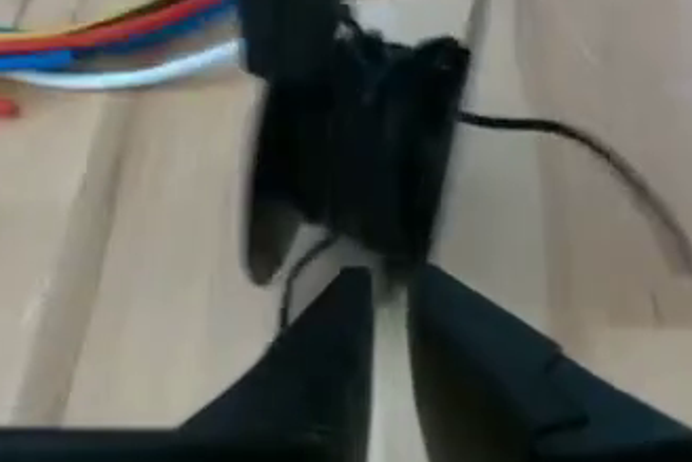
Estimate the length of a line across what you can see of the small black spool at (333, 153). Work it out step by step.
Real size ≈ 3.7 cm
Opposite edges: (257, 137), (443, 176)
Apparent size = √((443 − 257)² + (176 − 137)²) = 190 px
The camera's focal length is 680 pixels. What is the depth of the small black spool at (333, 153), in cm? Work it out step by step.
Distance from the camera = focal length × real size / apparent size = 680 × 3.7 / 190 = 13.2 cm
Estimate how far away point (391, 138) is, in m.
0.126
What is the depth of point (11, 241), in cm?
18.8
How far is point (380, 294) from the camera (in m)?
0.162
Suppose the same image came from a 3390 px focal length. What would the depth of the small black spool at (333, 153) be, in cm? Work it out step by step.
Distance from the camera = focal length × real size / apparent size = 3390 × 3.7 / 190 = 66.0 cm
